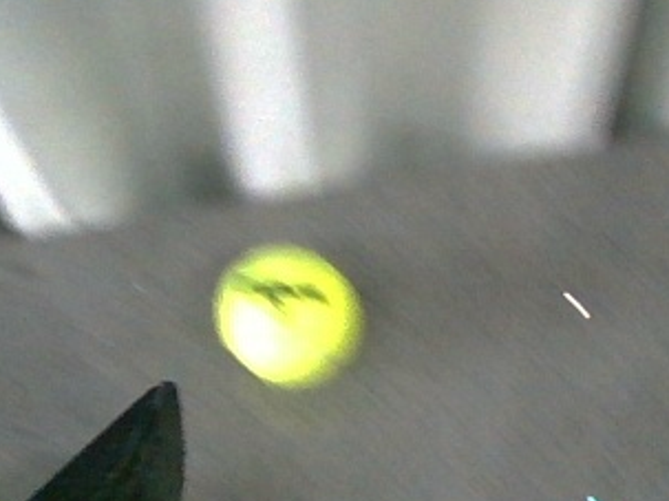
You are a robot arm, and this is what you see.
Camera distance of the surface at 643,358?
It's 50 cm away.
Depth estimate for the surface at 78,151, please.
Roughly 50 cm from the viewpoint.
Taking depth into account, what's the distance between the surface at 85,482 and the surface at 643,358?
I'd say 46 cm.
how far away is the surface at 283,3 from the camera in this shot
The depth is 44 cm.
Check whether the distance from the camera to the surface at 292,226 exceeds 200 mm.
Yep.
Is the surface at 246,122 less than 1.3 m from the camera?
Yep.
